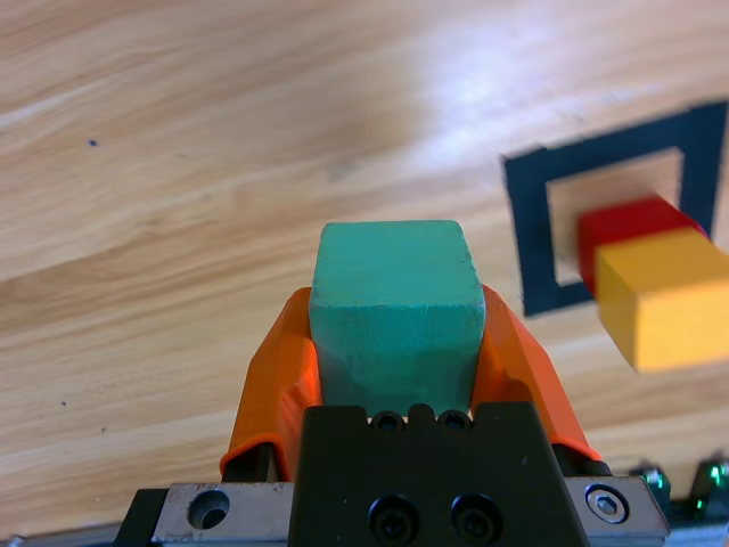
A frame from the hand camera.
In this image, the depth of the green cube @ x=393, y=298 is roughly 10.6 cm.
The distance between the lens and the spot at pixel x=280, y=465 is 8.9 cm.
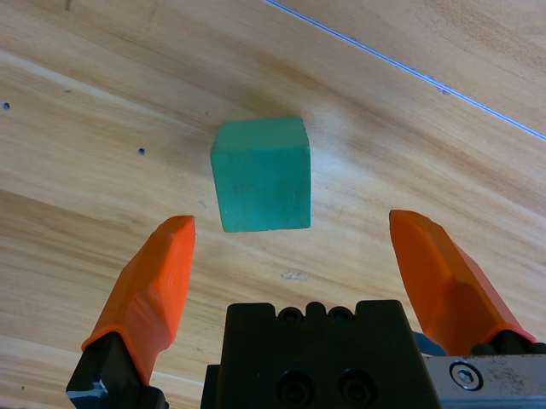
In this image, the depth of the green cube @ x=260, y=175 is roughly 14.0 cm.
The distance between the lens and the spot at pixel x=88, y=216 is 19.9 cm.
